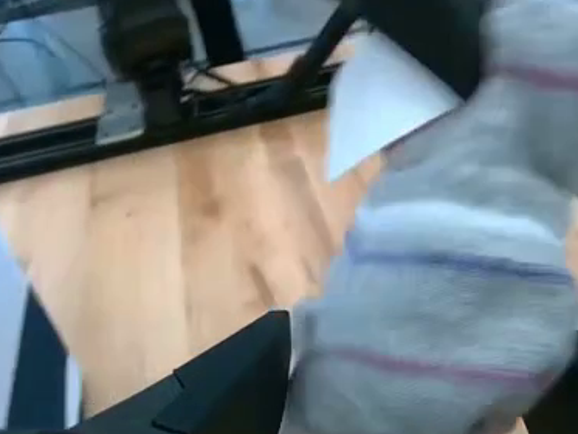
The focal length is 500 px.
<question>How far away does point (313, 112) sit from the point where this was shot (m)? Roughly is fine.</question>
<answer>around 0.64 m</answer>
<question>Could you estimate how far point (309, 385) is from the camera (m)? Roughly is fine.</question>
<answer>around 0.09 m</answer>
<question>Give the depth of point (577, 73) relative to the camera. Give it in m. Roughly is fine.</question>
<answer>around 0.07 m</answer>
